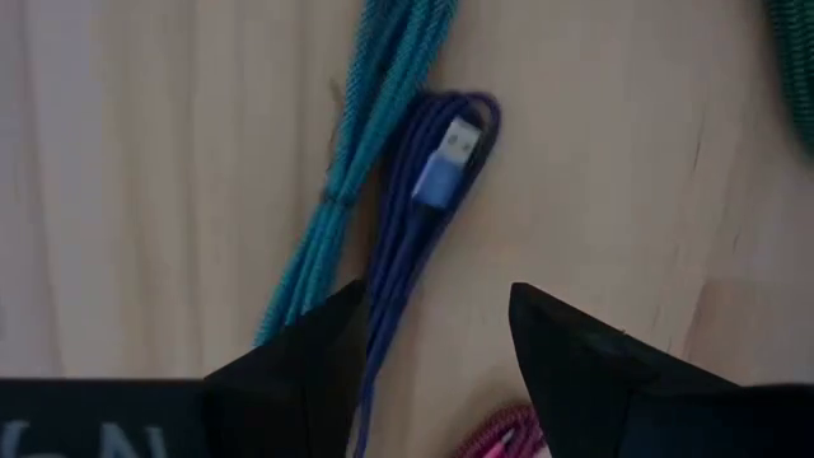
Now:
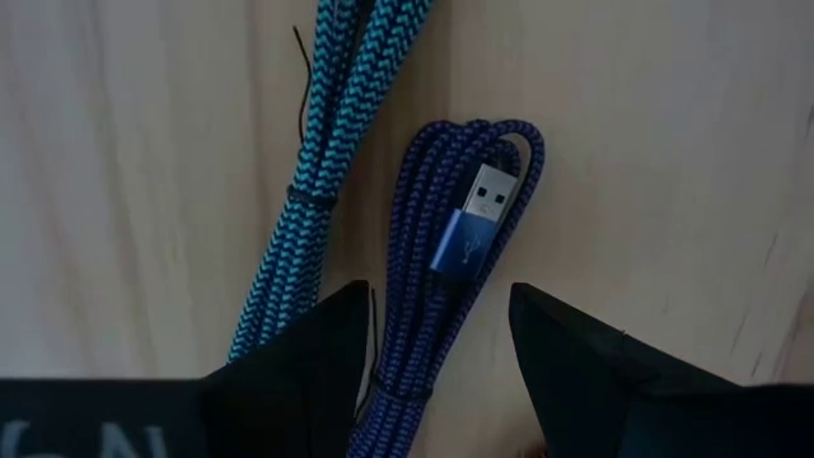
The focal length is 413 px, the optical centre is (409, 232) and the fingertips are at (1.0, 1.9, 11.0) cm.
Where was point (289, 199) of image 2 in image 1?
[321, 196]
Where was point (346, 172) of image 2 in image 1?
[368, 173]
